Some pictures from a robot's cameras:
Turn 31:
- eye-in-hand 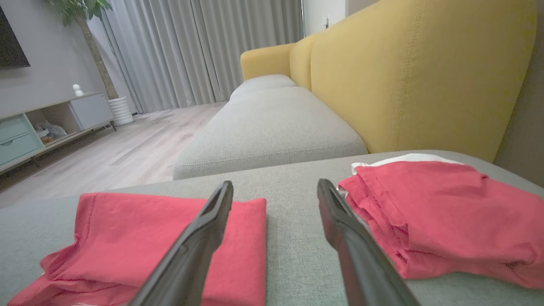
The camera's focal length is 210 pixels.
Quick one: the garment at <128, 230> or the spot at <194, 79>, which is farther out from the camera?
the spot at <194, 79>

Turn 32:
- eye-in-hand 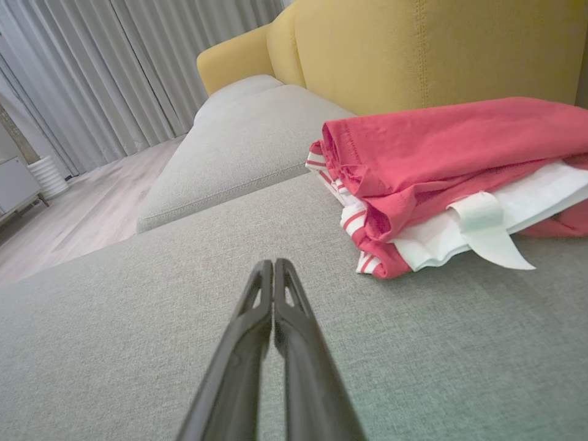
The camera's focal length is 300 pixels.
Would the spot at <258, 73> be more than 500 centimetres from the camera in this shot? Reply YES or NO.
NO

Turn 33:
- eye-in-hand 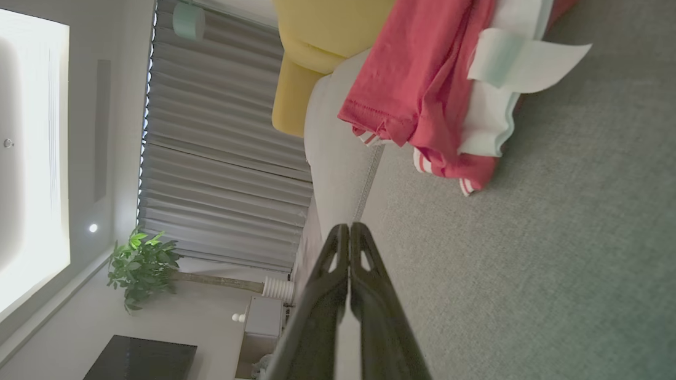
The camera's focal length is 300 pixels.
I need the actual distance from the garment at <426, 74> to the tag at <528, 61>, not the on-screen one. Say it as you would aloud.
six centimetres

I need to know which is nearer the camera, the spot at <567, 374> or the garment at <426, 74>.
the spot at <567, 374>

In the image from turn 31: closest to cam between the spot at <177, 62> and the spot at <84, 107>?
the spot at <84, 107>

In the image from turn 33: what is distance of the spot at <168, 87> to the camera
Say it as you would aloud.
three hundred thirty-seven centimetres

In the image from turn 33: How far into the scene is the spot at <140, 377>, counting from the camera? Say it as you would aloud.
two hundred twenty-eight centimetres

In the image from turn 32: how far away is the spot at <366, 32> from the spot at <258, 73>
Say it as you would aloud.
two hundred fourteen centimetres

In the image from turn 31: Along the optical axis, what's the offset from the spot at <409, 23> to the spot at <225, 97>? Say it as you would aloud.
three hundred eight centimetres

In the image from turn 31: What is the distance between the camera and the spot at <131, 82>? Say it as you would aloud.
three hundred thirty-four centimetres

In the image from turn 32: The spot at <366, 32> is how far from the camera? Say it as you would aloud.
sixty-three centimetres

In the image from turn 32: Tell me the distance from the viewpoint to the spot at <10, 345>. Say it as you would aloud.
twenty-five centimetres

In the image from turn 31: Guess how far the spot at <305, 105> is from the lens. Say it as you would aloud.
eighty-four centimetres

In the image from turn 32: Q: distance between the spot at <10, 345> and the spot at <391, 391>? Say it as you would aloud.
thirty-four centimetres

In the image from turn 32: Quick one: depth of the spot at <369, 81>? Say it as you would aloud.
sixty-eight centimetres

